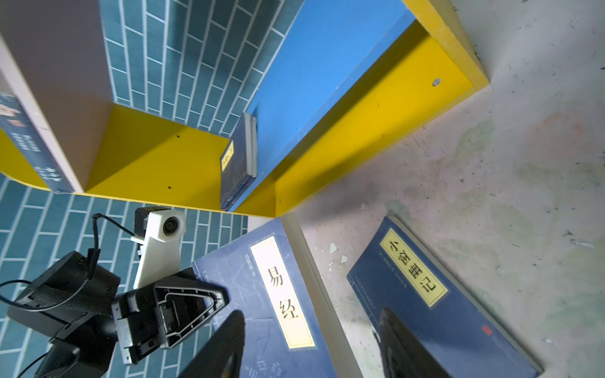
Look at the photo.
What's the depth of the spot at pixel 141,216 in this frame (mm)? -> 231 millimetres
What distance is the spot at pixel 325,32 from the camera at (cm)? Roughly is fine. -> 26 centimetres
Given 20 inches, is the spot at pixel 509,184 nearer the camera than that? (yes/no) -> Yes
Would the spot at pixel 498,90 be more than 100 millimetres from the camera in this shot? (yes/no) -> Yes
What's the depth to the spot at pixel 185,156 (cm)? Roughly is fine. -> 52 centimetres
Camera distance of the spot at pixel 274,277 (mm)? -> 181 millimetres
